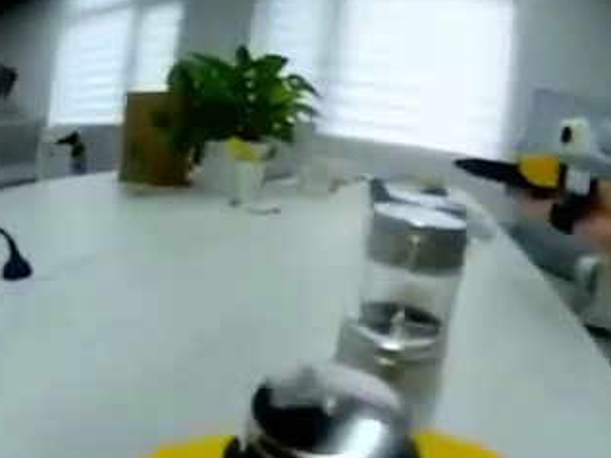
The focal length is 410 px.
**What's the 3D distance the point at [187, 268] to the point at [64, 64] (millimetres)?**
Approximately 4067 millimetres.

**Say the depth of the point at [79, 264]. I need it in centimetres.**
Approximately 40.5 centimetres.

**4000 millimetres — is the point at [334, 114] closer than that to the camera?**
Yes.

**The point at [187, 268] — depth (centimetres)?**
Approximately 43.6 centimetres.

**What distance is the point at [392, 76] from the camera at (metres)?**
Approximately 2.315 metres.

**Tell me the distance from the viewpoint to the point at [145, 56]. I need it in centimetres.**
Approximately 293.6 centimetres.

